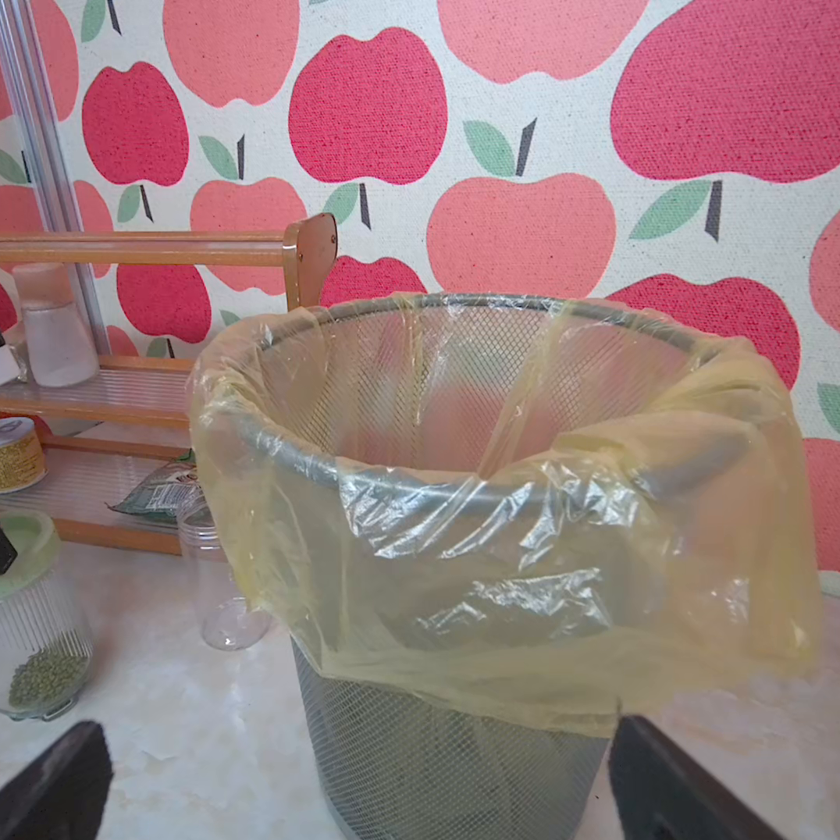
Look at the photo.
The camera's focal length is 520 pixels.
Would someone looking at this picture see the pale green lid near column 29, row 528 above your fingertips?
Yes.
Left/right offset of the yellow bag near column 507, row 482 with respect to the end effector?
Right 4.4 centimetres.
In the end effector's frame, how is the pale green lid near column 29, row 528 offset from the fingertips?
Left 23.3 centimetres, down 12.4 centimetres and forward 24.6 centimetres.
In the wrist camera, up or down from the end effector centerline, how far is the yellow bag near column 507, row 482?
Up 1.3 centimetres.
